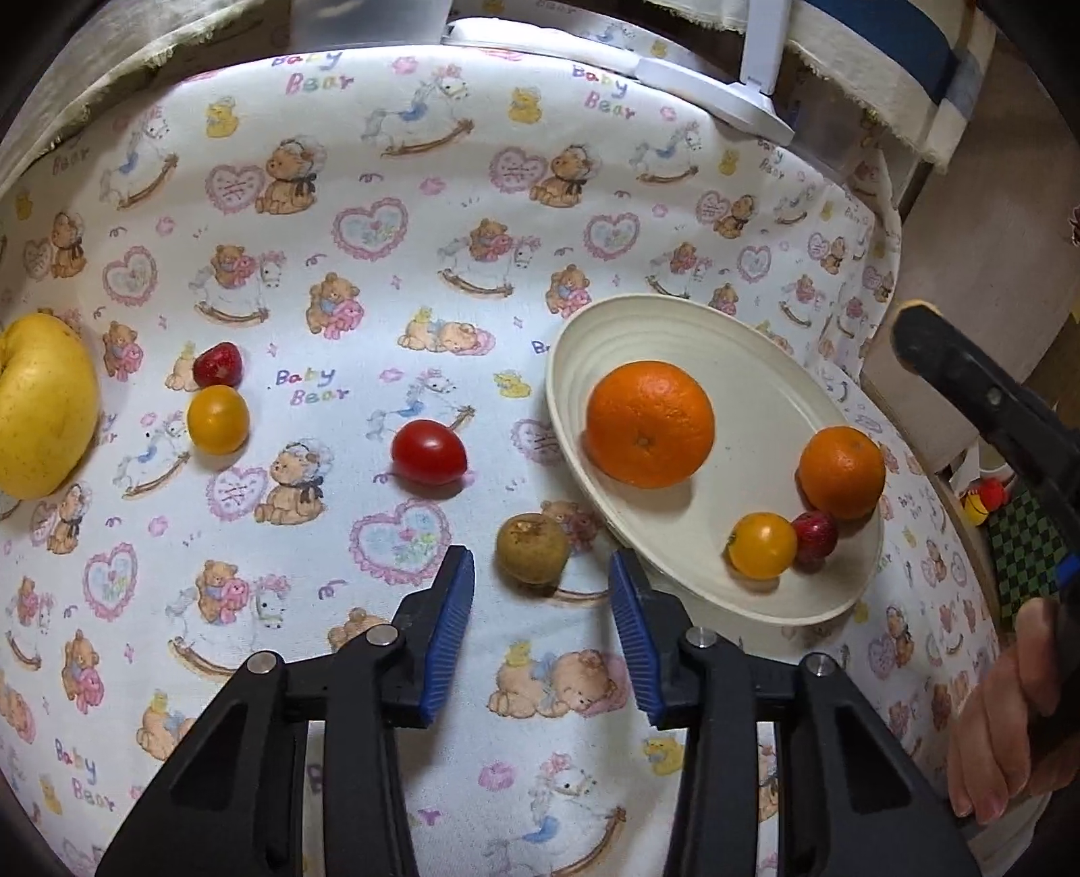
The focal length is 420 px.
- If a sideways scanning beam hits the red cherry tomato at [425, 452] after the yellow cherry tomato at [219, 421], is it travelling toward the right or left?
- Right.
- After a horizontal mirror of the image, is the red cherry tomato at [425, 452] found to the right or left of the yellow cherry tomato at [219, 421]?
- Left.
